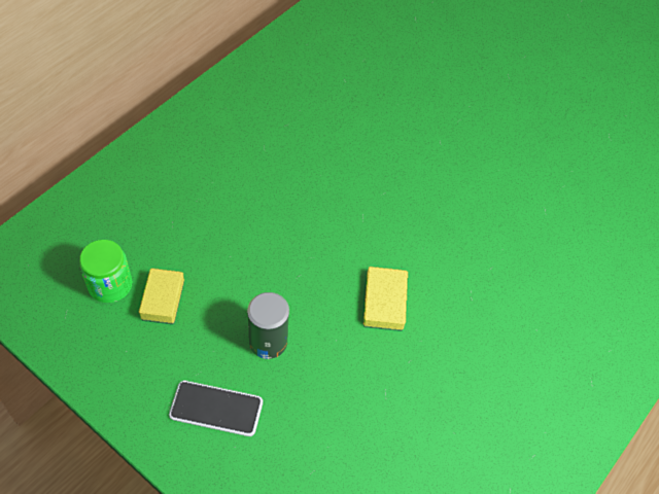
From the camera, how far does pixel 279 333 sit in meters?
1.345

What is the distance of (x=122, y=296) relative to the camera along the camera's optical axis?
1451mm

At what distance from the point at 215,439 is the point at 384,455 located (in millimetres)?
271

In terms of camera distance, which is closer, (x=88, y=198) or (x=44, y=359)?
(x=44, y=359)

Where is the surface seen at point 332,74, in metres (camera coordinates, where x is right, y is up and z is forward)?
(0.005, 0.367, 1.778)

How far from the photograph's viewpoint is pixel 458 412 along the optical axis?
1386 millimetres

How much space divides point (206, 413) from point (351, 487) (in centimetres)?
26.1

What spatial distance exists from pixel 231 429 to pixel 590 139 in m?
0.948

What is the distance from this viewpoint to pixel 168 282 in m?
1.446

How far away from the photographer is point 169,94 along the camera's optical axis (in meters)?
1.886

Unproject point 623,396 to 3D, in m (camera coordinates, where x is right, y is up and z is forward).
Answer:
(0.499, -0.254, 1.418)

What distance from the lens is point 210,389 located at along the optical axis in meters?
1.372

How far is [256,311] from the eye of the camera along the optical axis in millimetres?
1327

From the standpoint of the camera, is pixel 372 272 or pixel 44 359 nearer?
pixel 44 359

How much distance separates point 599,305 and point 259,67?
844mm

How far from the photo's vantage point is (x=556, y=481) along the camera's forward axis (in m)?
1.333

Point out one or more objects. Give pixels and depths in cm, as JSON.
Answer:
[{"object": "sponge", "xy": [162, 296], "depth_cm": 143.1}, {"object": "can", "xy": [268, 325], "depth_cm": 131.5}, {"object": "phone", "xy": [216, 409], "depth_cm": 135.5}]

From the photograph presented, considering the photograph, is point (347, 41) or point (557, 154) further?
point (347, 41)
